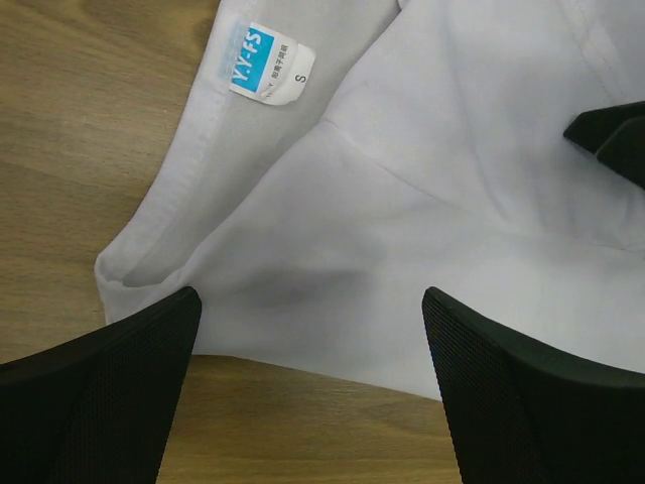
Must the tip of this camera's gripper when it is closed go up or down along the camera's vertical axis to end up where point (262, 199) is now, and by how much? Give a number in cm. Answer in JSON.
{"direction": "up", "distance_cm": 3.7}

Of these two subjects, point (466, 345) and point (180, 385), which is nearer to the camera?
point (466, 345)

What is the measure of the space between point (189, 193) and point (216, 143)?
21mm

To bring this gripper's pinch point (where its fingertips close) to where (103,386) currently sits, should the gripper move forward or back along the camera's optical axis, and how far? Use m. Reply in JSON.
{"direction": "back", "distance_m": 0.063}

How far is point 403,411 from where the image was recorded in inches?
7.56

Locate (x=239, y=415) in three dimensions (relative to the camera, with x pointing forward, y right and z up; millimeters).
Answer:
(169, -37, -73)

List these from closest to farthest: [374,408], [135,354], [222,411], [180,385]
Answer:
[135,354] → [180,385] → [222,411] → [374,408]

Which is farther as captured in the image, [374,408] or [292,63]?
[374,408]

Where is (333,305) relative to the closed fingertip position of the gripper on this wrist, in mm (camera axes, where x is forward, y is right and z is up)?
(21, 10, -6)

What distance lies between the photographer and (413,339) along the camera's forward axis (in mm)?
187

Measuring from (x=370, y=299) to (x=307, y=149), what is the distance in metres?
0.07

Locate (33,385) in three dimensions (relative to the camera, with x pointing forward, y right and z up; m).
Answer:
(0.066, -0.049, -0.024)

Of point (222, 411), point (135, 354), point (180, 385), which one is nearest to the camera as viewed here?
point (135, 354)

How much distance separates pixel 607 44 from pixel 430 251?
0.14 meters

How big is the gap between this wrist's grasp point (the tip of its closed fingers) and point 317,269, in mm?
17

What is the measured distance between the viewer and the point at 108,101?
0.452 feet

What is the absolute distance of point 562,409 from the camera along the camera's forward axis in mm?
61

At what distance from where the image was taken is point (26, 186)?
0.14 metres

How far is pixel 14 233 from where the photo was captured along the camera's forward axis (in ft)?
0.45

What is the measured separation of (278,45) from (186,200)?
67 millimetres

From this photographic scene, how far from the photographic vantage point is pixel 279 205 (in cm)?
15.5

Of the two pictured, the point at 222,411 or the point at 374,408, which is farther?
the point at 374,408

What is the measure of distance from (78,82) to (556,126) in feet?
0.68

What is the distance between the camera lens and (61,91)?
0.13 m

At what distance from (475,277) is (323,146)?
98mm

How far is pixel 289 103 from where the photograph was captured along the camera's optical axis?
0.506 ft

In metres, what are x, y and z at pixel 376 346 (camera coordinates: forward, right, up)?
(0.182, 0.024, -0.046)
